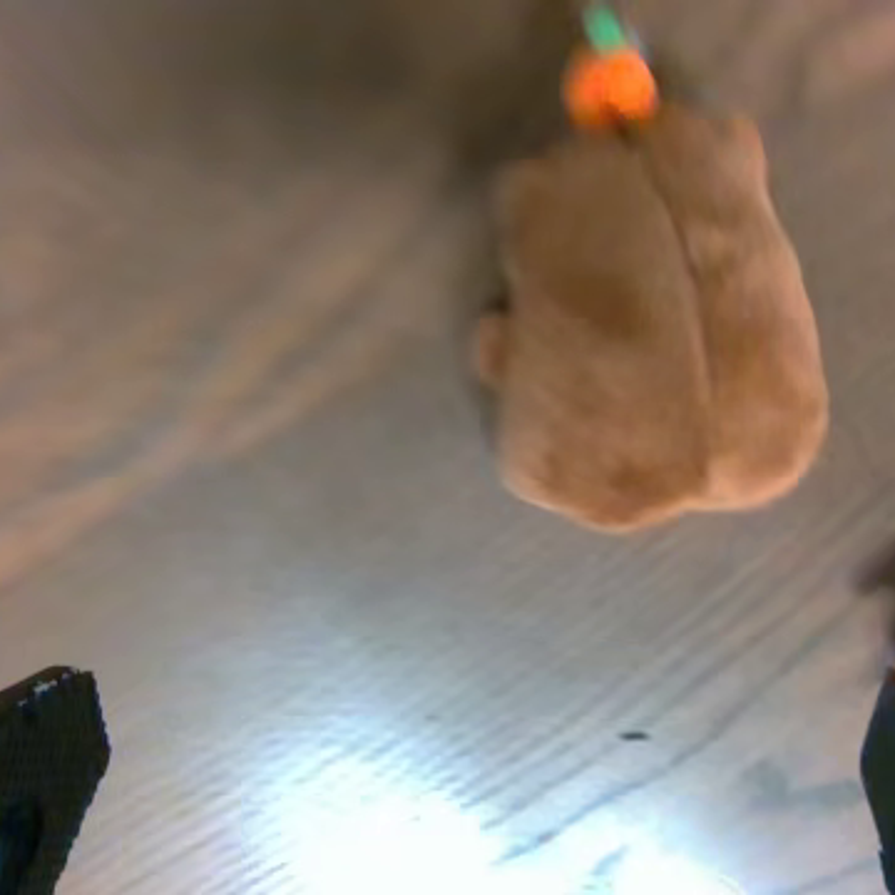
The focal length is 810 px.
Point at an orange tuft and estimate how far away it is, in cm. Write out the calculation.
Position in the image: (610, 83)
Edges: (564, 91), (654, 86)
Span in pixels = sqrt((654 - 564)**2 + (91 - 86)**2) = 90 px
True span ~ 2.3 cm
Distance = focal length * true span / span in pixels = 810 * 2.3 / 90 = 20.7 cm
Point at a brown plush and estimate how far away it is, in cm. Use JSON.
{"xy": [647, 356], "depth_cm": 17.5}
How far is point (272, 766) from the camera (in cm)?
25.9
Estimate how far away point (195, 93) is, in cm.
24.3
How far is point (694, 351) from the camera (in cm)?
17.4
